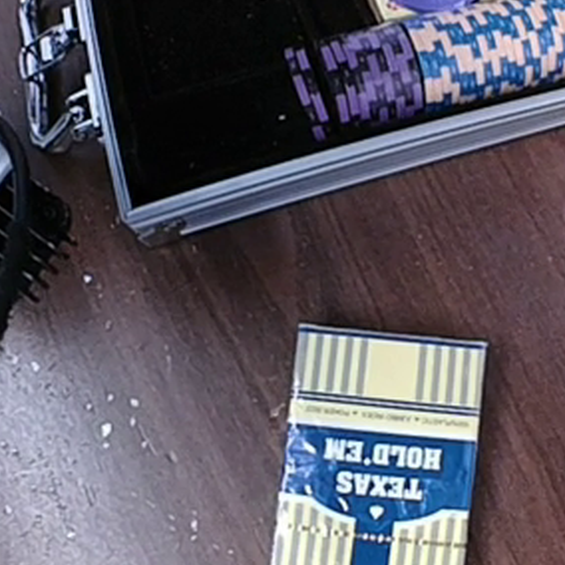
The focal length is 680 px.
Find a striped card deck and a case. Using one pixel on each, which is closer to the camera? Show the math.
Striped card deck: pixel (384, 410), depth: about 22.3 cm
Case: pixel (186, 10), depth: about 29.1 cm
Depths: 22.3 < 29.1
Closer to the camera: striped card deck
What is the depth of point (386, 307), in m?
0.25
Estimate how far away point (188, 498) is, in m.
0.24
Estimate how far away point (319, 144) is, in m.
0.24
